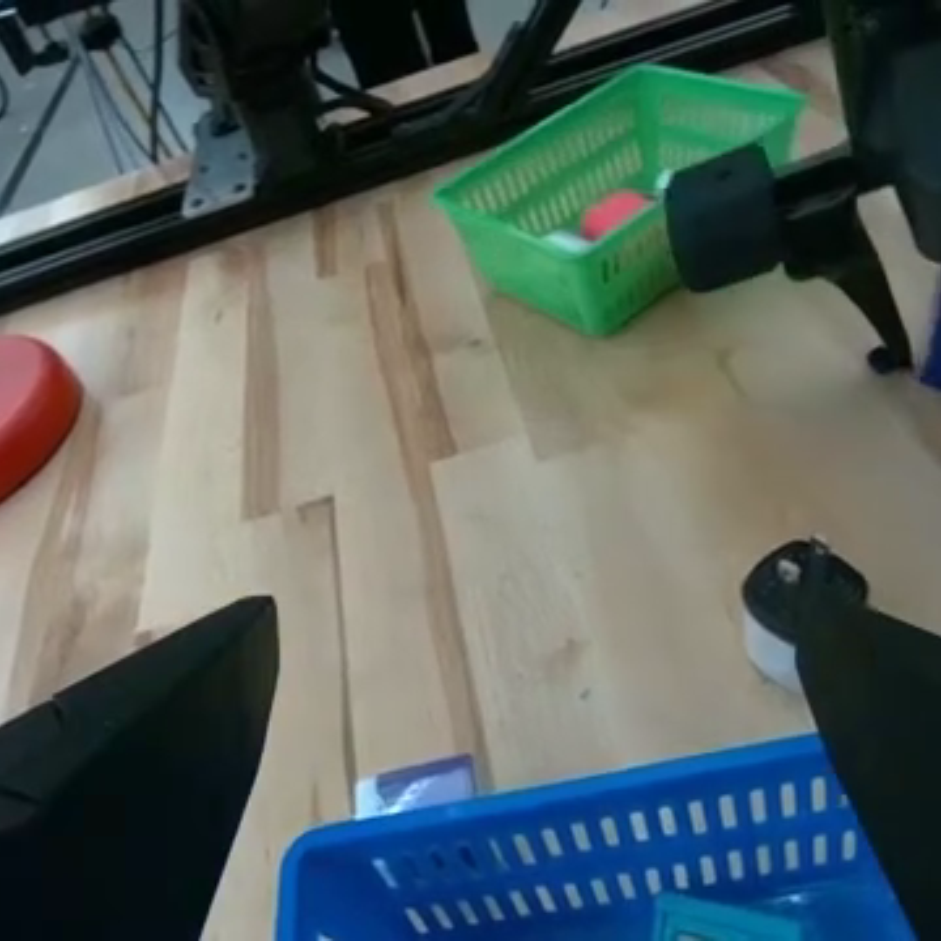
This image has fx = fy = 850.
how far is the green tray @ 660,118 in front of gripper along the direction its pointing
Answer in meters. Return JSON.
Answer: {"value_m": 0.391}
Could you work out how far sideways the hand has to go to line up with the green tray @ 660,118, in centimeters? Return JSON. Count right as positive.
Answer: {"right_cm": 9.1}
